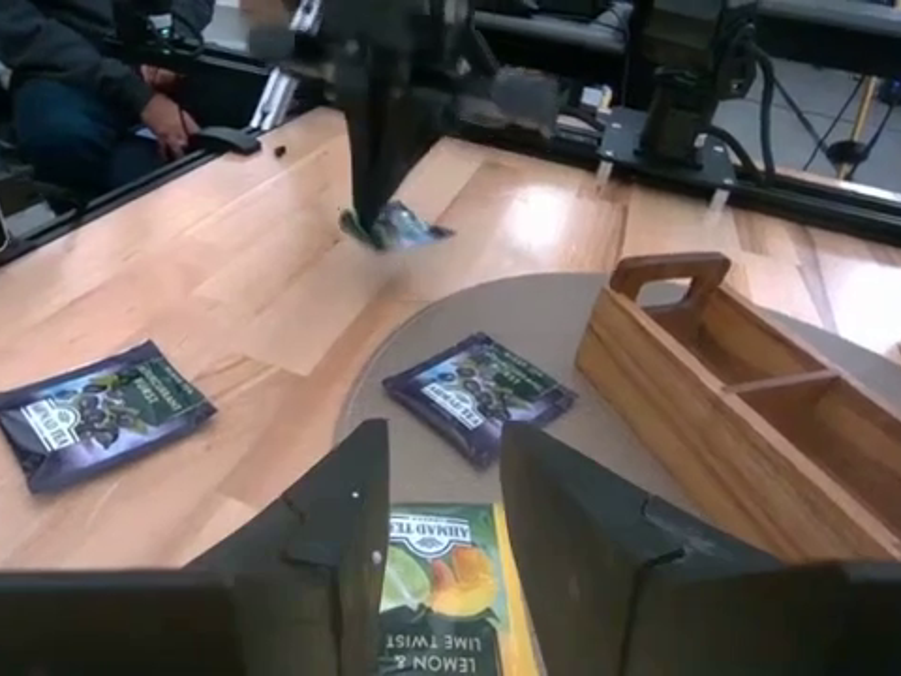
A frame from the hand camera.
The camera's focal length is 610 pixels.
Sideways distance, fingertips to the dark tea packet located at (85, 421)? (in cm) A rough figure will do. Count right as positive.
-14
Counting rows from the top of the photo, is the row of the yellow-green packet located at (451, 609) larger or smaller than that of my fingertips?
Larger.
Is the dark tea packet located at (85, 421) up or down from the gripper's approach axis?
down
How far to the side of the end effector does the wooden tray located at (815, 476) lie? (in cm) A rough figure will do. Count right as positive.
14
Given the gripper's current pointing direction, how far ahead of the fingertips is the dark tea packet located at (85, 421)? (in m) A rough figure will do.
0.13
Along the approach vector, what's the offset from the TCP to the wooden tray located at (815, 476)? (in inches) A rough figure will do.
3
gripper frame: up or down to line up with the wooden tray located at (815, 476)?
down
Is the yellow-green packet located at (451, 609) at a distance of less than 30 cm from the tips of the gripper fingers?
Yes.
